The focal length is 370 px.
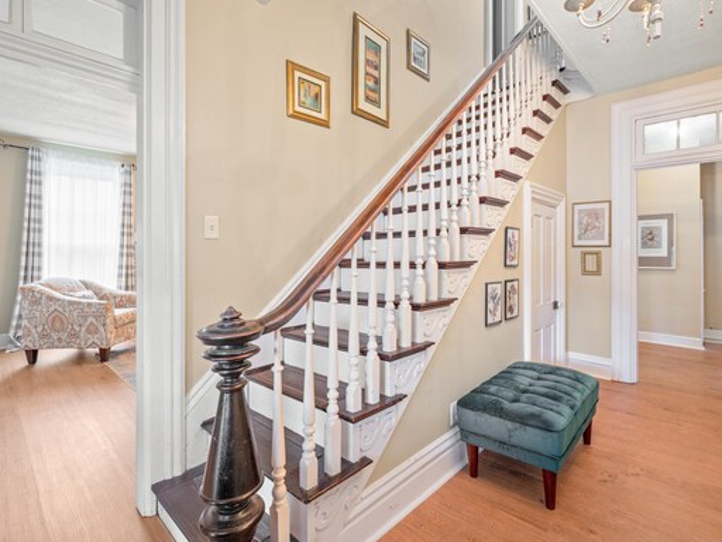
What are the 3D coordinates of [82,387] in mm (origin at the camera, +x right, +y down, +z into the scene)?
(-2590, 1092, 3563)

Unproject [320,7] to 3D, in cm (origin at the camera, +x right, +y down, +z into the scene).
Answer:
(-27, -180, 262)

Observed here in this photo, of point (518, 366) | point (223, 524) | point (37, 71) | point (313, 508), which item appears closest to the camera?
point (223, 524)

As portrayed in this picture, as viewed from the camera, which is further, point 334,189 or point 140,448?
point 334,189

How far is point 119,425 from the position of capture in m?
2.78

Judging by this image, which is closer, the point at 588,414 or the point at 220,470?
the point at 220,470

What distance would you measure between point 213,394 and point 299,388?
1.80 ft

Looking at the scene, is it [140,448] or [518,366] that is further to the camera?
[518,366]

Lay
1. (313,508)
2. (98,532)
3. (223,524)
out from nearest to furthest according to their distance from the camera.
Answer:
(223,524)
(313,508)
(98,532)

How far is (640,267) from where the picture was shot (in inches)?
217

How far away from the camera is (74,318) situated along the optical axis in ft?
14.0

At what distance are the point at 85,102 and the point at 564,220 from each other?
5357mm

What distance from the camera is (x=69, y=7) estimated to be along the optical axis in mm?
1768

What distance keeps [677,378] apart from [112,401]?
539 centimetres

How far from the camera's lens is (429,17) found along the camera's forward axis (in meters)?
3.51

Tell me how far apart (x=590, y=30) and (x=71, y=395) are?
17.0 ft

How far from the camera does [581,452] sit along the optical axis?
235cm

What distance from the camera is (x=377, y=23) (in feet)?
9.91

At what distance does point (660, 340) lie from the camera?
17.2 ft

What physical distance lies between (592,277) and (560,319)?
1.82ft

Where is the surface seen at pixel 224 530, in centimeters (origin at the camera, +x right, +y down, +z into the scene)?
(-39, 74, 107)

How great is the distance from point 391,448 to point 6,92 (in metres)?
5.06

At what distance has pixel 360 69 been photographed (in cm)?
282
